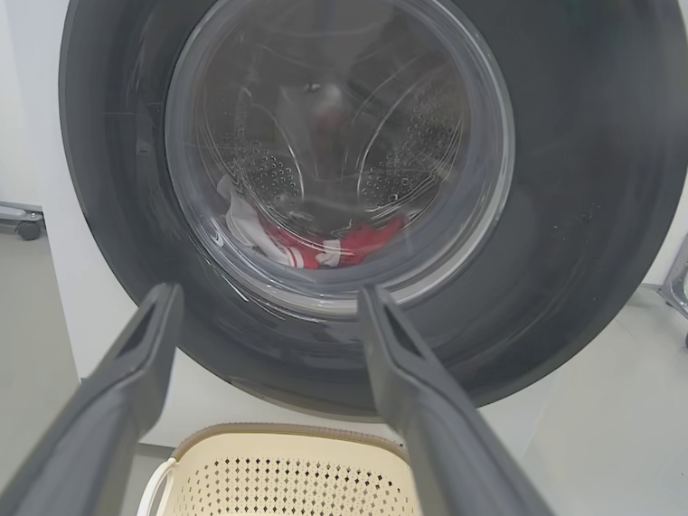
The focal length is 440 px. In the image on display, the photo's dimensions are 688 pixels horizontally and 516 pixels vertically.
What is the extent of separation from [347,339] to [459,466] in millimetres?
373

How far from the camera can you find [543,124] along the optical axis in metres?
0.37

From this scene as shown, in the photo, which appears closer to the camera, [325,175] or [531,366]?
[531,366]

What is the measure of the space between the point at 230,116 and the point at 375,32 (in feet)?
0.51

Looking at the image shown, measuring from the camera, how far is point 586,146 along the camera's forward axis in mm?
353

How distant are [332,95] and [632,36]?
0.784 ft

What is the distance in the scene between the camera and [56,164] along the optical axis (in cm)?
40.6

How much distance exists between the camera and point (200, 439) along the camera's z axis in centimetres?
48.2

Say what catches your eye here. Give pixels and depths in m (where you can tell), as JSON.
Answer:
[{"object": "clothes", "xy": [333, 244], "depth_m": 0.511}, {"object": "washing machine door", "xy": [604, 134]}]

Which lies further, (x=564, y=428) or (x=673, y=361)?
(x=673, y=361)

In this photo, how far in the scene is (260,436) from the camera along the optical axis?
516 millimetres

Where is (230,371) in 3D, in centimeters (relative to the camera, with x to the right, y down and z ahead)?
(-11.2, 11.5, 43.1)

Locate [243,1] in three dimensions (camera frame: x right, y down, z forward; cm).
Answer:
(-8.7, -22.4, 37.5)

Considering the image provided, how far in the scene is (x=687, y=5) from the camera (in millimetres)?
359

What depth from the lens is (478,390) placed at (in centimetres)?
39.0

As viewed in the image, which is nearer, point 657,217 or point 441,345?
point 657,217

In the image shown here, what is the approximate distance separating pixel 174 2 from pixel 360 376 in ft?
1.21

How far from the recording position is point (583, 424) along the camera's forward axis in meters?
0.82
